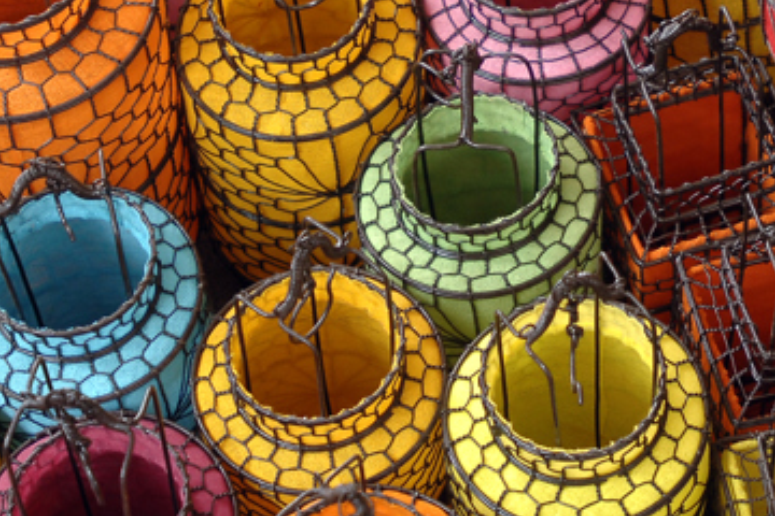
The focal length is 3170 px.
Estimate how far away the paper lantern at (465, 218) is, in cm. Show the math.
Endpoints: (421, 113), (597, 270)
Actual size ~ 13.2 cm
Size in the image = sqrt((597 - 421)**2 + (270 - 113)**2) = 236 px
Depth = focal length * actual size / size in the image = 3170 * 13.2 / 236 = 177.3 cm
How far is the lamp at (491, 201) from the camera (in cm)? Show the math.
Endpoints: (416, 116), (593, 272)
Actual size ~ 13.2 cm
Size in the image = sqrt((593 - 416)**2 + (272 - 116)**2) = 236 px
Depth = focal length * actual size / size in the image = 3170 * 13.2 / 236 = 177.3 cm
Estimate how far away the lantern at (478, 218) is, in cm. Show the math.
Endpoints: (427, 106), (594, 272)
Actual size ~ 13.1 cm
Size in the image = sqrt((594 - 427)**2 + (272 - 106)**2) = 235 px
Depth = focal length * actual size / size in the image = 3170 * 13.1 / 235 = 176.7 cm
